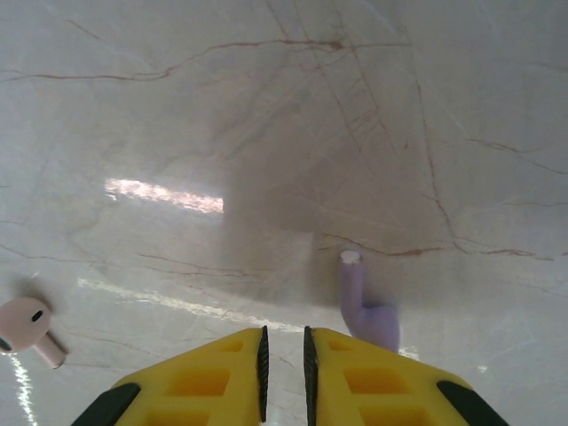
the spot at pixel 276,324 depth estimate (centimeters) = 10.8
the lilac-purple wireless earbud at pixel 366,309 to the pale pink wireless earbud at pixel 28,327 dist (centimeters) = 10.3
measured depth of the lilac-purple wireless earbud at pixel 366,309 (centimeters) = 10.0
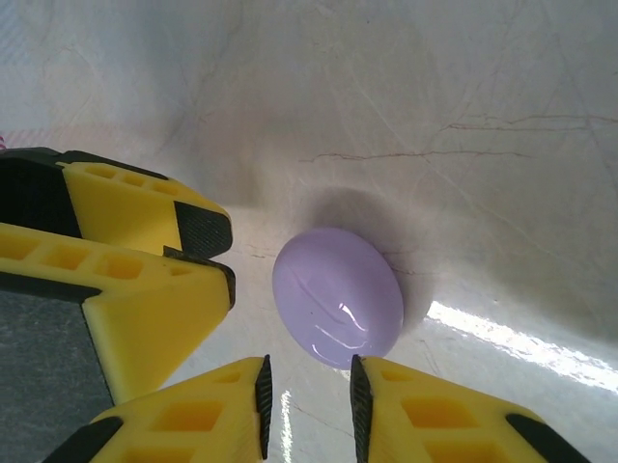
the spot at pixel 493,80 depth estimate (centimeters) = 8.7
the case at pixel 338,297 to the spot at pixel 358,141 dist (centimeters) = 4.8
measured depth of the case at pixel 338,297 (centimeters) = 11.5
